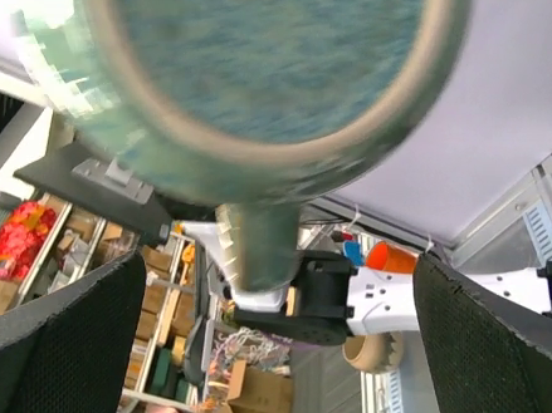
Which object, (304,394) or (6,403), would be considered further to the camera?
(304,394)

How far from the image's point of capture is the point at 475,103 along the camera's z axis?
26.57 inches

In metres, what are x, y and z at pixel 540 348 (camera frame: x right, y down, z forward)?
(0.043, 0.023, 0.079)

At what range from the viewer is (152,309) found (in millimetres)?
4042

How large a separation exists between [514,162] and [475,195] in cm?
8.3

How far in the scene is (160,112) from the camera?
0.10 m

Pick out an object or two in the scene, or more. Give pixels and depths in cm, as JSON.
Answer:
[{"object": "mug", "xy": [260, 29], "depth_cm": 10.9}]

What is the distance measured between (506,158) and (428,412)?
41.9 cm

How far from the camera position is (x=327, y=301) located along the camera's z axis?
1.714ft

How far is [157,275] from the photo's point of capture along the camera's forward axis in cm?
422.7

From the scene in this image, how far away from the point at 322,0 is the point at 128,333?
0.10 m

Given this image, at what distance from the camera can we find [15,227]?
3996 mm

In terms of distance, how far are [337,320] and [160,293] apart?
3.79 m

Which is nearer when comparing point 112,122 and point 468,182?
point 112,122

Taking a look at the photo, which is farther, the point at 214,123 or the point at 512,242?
the point at 512,242

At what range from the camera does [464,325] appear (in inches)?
4.20

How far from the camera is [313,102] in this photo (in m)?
0.11

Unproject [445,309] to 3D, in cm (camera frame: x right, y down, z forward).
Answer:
(4.2, 2.5, 12.0)
